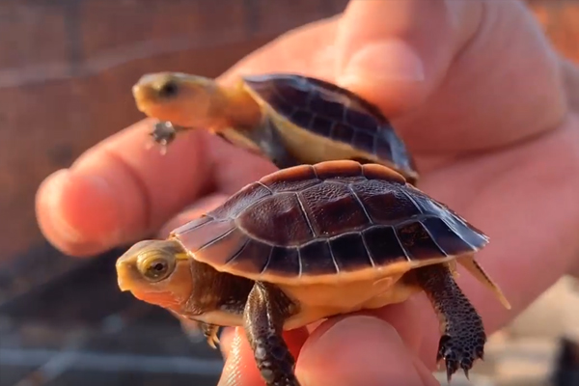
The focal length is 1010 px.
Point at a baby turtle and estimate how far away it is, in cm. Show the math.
Position in the image: (275, 119)
Endpoints: (132, 92), (402, 142)
Apparent size = sqrt((402 - 132)**2 + (142 - 92)**2) = 275 px
True size ~ 4.9 cm
Distance from the camera = focal length * true size / apparent size = 1010 * 4.9 / 275 = 18.0 cm
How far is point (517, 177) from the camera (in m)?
0.208
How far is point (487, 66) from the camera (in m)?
0.209
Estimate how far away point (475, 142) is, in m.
0.214
